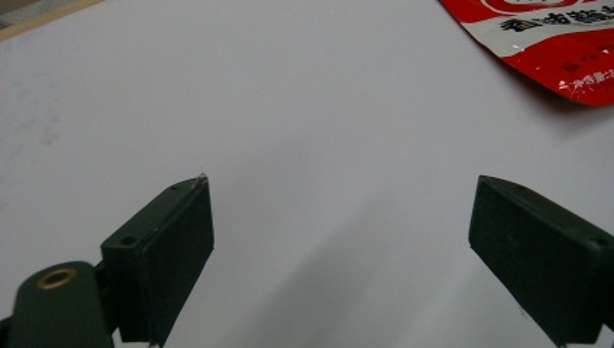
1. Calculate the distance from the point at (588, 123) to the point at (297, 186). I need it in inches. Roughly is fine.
Just about 7 in.
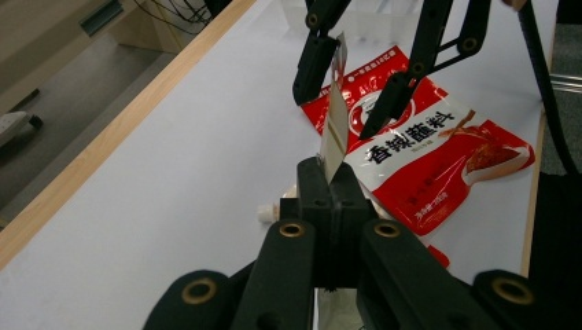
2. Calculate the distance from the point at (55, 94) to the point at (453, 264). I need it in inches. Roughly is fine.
Just about 84 in.
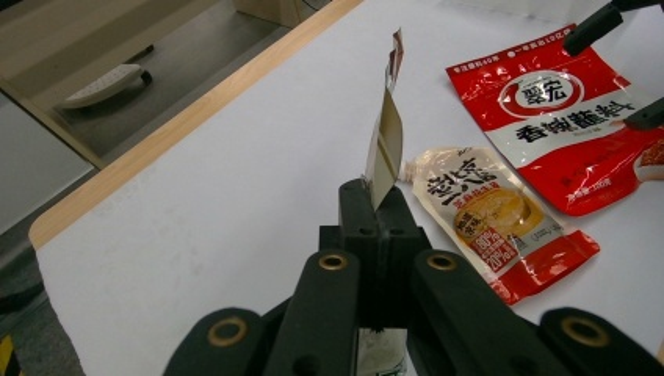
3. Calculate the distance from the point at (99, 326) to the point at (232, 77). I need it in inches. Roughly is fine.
Just about 16 in.
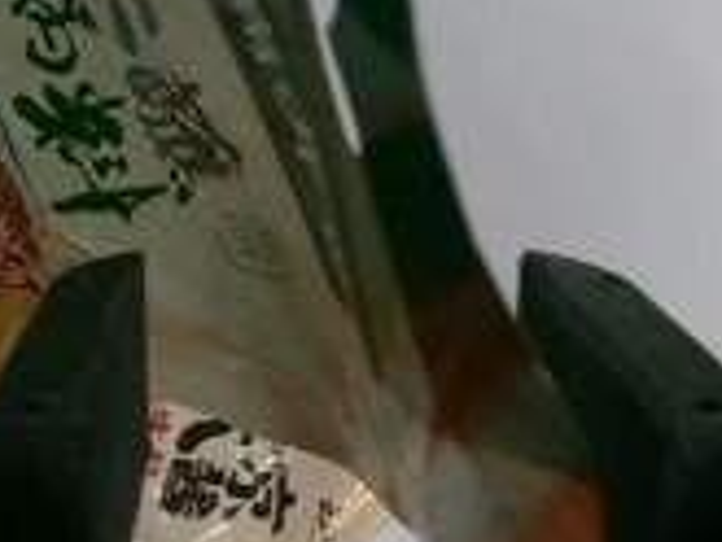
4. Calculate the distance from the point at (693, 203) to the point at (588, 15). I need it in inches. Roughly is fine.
Just about 3 in.
